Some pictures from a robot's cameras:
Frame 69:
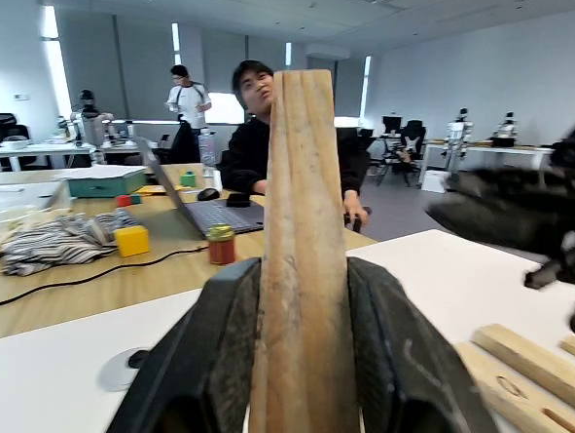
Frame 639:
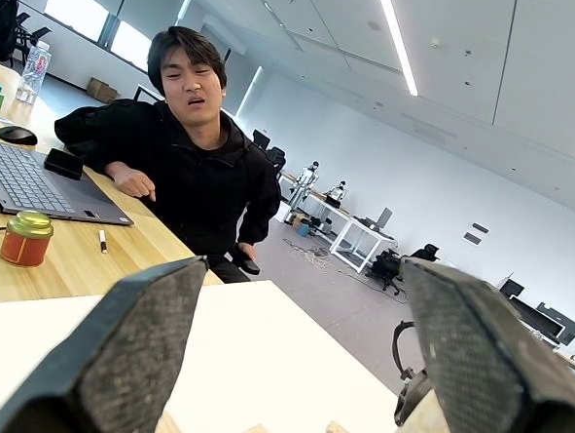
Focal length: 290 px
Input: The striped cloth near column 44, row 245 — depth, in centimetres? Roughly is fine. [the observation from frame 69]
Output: 58 centimetres
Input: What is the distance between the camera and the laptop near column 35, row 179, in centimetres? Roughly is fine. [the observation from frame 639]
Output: 66 centimetres
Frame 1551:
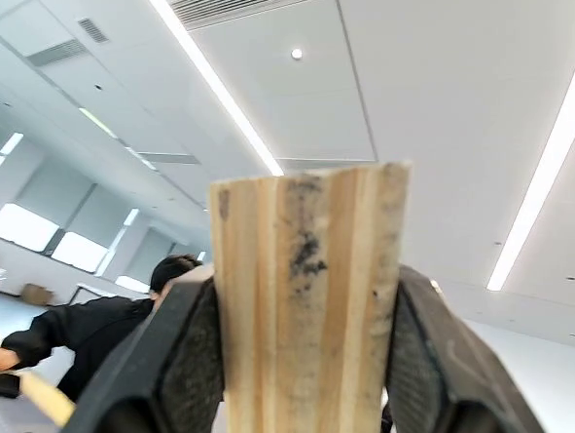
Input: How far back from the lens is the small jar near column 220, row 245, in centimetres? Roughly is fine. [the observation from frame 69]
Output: 56 centimetres
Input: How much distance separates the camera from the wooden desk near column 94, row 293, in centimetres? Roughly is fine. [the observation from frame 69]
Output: 47 centimetres
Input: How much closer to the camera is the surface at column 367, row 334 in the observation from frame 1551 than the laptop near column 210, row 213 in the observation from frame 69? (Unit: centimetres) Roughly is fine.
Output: 78 centimetres
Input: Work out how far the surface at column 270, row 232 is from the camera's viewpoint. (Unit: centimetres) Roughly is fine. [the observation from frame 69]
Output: 10 centimetres
